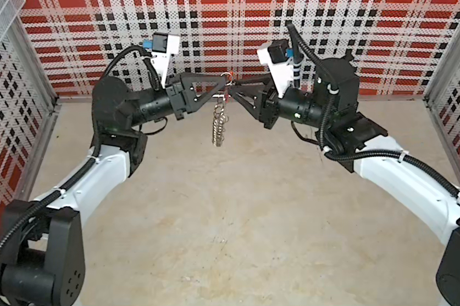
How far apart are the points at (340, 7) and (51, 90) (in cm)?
89.3
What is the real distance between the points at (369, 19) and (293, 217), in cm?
57.3
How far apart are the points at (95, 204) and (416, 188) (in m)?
0.449
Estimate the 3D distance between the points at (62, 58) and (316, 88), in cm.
83.8
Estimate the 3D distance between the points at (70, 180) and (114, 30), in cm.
67.5
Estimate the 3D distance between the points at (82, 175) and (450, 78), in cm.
108.1
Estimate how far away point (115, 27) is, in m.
1.103
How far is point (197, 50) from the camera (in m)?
1.182
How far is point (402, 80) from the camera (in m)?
1.242
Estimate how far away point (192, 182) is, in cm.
105.1
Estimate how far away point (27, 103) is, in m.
1.178
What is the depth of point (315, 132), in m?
0.649
